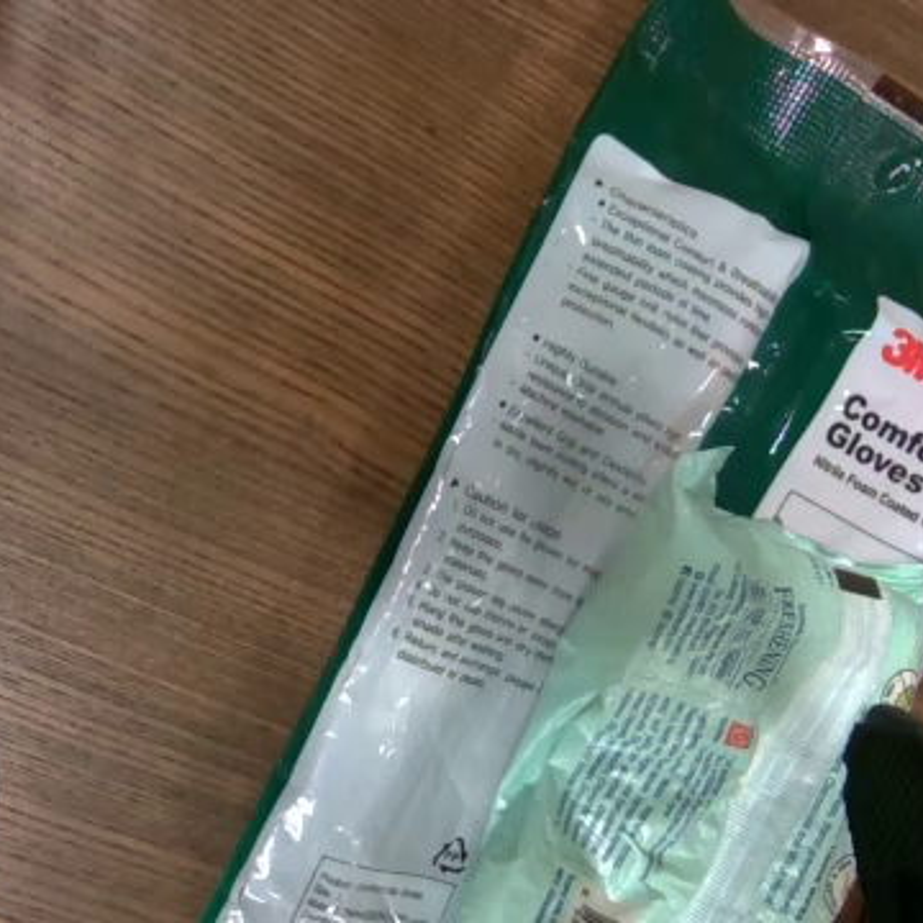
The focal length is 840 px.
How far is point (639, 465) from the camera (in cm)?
18.1
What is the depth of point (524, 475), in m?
0.181
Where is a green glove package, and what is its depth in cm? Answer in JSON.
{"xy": [811, 293], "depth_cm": 18.0}
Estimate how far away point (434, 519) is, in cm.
18.0
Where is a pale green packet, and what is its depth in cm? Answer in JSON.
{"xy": [742, 639], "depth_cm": 15.1}
